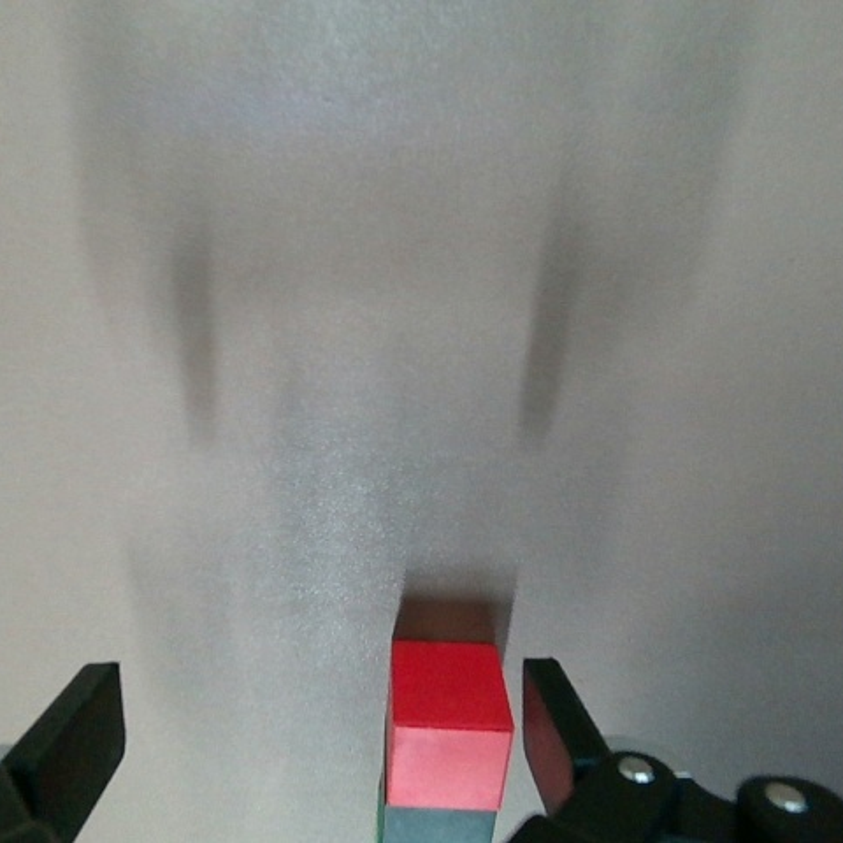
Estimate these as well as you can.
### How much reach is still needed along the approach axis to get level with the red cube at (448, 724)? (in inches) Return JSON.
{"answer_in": 1.1}

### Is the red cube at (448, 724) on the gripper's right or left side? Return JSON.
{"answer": "right"}

